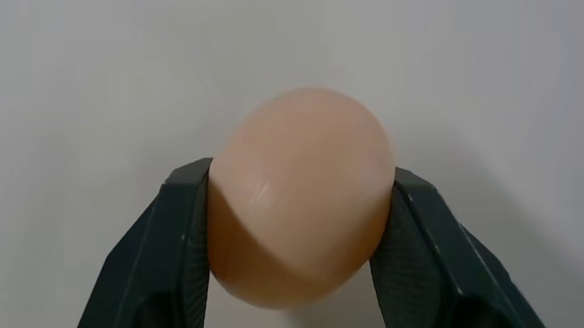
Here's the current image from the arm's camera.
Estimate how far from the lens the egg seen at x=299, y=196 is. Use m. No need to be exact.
about 0.07 meters

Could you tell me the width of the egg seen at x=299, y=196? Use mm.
about 36 millimeters

